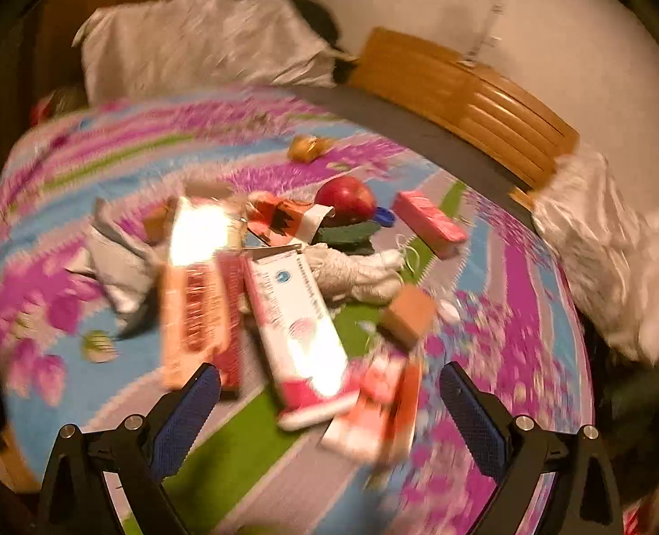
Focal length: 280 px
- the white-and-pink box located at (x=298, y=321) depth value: 180 mm.
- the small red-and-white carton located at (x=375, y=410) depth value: 179 mm.
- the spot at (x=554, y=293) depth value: 437 mm.
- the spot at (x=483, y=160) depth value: 1131 mm.
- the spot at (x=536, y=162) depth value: 1194 mm.
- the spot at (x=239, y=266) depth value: 190 mm.
